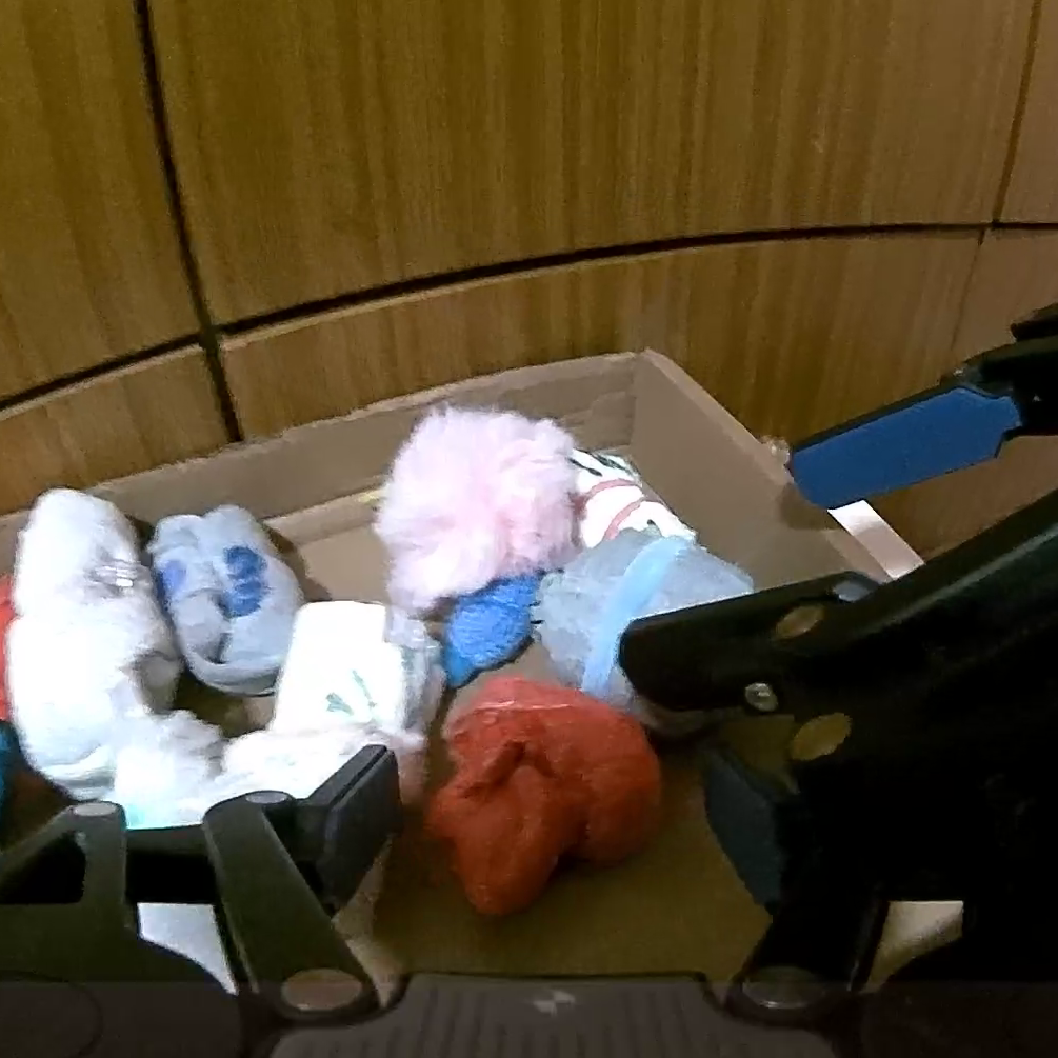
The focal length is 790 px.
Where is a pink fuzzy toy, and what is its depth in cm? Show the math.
Pixel: (479, 505)
Edge pixels: (379, 510), (575, 510)
Size in the image = 575 - 379 = 196 px
Real size ≈ 5.2 cm
Distance from the camera = focal length · real size / size in the image = 790 · 5.2 / 196 = 21.0 cm
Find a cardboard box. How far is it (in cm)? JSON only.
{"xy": [672, 910], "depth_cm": 16.7}
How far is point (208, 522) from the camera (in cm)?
21.3
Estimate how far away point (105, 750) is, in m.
0.153
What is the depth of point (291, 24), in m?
0.150
